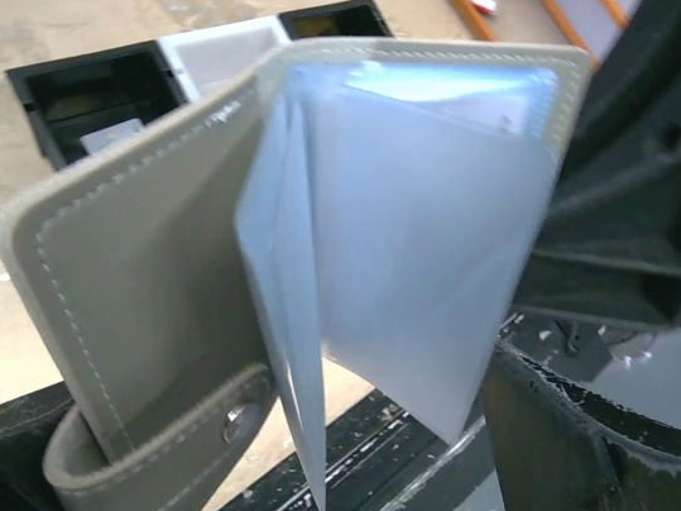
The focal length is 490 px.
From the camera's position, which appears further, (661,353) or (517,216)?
(661,353)

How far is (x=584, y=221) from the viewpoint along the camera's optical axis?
0.137m

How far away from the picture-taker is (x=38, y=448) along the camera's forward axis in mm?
80

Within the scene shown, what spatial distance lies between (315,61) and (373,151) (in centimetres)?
2.4

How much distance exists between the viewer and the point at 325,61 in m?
0.112

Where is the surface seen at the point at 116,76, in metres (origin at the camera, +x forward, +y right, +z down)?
(0.437, -0.196, -0.157)

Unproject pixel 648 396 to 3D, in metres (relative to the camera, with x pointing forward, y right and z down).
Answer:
(0.641, 0.417, 0.191)

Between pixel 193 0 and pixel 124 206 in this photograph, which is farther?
pixel 193 0

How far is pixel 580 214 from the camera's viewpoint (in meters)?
0.136

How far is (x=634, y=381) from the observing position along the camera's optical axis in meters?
0.638

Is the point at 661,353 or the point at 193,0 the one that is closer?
the point at 193,0

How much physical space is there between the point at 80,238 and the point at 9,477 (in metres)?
0.037

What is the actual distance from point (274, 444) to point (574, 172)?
0.395 meters

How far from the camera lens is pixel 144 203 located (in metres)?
0.081

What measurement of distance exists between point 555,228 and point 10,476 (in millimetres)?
135

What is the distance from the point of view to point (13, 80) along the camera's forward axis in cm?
38.1

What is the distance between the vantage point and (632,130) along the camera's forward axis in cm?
12.9

